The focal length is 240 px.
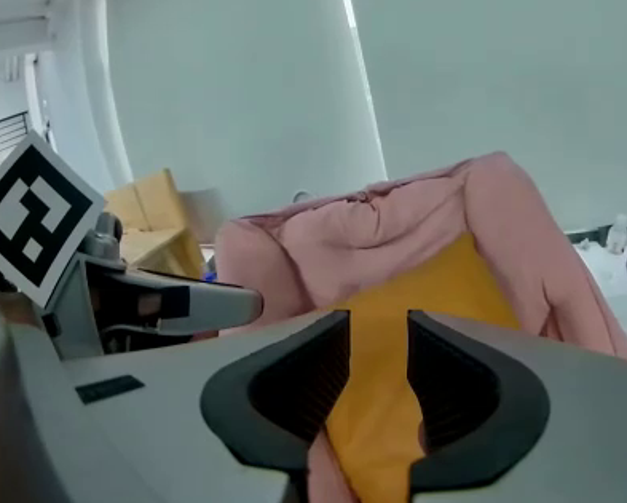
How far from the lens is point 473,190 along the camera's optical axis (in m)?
0.40

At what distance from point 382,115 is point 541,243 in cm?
55.9

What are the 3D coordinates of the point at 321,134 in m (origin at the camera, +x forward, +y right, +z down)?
(0.806, 0.014, -0.412)

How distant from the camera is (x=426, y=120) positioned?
57.3cm

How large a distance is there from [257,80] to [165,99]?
637 mm

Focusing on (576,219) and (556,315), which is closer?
(556,315)

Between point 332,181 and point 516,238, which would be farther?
point 332,181

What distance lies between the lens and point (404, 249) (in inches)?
16.99

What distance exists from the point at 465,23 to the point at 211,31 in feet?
3.16

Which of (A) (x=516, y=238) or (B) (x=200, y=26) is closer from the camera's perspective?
(A) (x=516, y=238)

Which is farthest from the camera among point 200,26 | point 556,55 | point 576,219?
point 200,26

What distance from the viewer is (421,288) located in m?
0.38

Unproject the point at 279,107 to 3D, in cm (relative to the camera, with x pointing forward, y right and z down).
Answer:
(80.9, -14.9, -51.8)

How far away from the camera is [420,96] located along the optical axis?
1.770ft

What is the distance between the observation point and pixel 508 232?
0.34 metres

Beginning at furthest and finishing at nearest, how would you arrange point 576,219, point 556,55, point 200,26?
1. point 200,26
2. point 576,219
3. point 556,55

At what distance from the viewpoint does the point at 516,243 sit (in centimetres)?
33.3

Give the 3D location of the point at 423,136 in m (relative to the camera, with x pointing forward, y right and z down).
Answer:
(0.605, 0.318, -0.337)

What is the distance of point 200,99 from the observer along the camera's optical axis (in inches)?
37.51

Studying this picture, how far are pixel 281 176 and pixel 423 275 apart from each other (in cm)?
77.0

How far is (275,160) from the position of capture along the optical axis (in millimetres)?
959

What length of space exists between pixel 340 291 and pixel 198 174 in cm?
110.1

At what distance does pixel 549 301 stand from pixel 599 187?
1.944 feet
